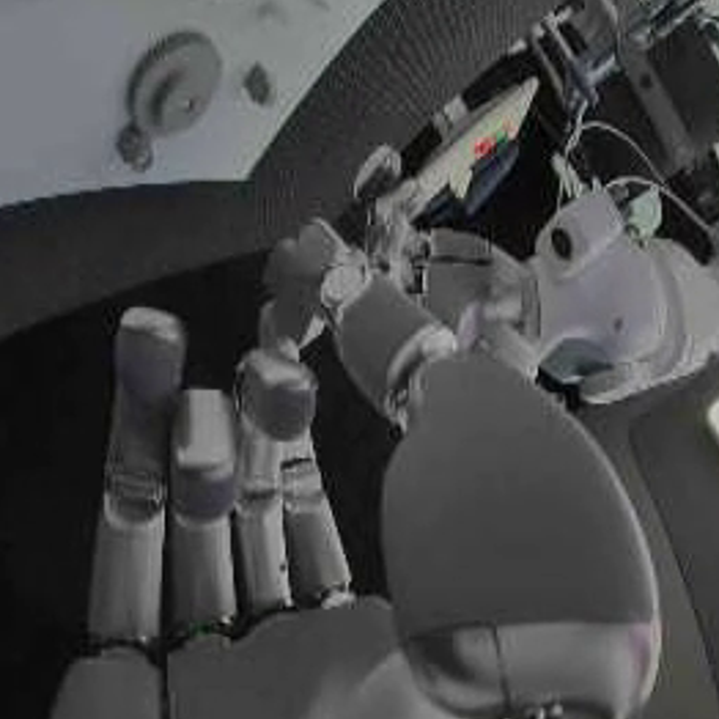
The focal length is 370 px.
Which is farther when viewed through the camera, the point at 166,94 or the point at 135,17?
the point at 166,94

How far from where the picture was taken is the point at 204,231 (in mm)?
376

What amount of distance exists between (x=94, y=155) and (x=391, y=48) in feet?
0.95

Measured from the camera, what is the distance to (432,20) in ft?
1.07

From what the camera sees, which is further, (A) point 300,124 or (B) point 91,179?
(A) point 300,124

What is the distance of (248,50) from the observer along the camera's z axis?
212 millimetres

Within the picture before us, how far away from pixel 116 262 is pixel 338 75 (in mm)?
250

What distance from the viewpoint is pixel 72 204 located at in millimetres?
197

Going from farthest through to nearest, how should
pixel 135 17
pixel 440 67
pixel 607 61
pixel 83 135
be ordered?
pixel 607 61 → pixel 440 67 → pixel 83 135 → pixel 135 17

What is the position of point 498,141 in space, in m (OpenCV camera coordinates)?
(0.636, -0.811, 1.524)

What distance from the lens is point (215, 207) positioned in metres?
0.35

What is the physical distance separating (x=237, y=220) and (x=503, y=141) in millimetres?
1581

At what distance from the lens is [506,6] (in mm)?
379

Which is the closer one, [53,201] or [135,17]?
[135,17]

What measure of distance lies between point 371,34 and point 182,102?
0.20 meters

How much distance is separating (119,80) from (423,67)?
37.1 centimetres

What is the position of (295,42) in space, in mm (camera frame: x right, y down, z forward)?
(-47, -190, 236)

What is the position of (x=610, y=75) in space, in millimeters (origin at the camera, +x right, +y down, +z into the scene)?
(798, -739, 892)

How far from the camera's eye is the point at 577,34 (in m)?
1.55

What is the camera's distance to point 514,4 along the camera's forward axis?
0.38 m

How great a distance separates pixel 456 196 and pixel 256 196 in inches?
61.29

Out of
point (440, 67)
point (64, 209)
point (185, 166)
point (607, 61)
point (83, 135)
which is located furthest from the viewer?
point (607, 61)

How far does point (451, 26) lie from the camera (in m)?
0.36
